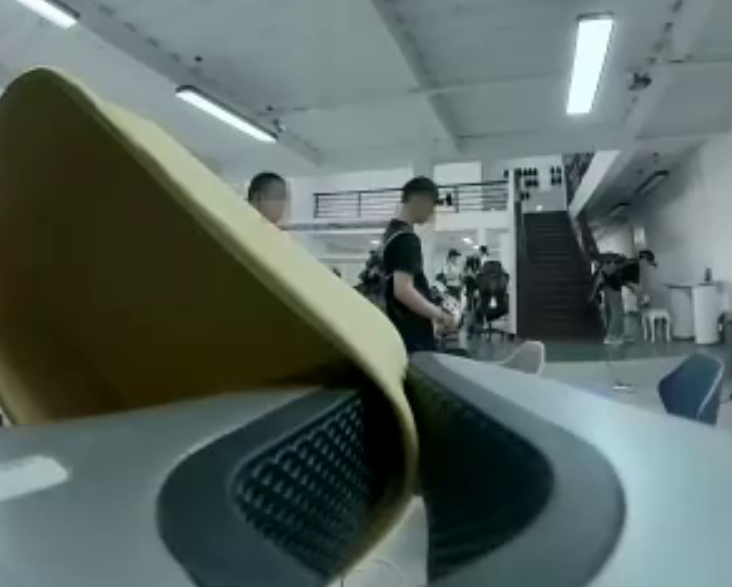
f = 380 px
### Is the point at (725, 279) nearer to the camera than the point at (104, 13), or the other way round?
point at (104, 13)

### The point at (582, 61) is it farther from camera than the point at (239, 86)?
no

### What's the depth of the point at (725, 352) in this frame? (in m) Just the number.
3.03

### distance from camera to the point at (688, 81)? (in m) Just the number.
2.28

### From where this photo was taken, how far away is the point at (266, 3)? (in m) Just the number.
1.94

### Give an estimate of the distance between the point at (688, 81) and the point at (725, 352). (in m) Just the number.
2.75

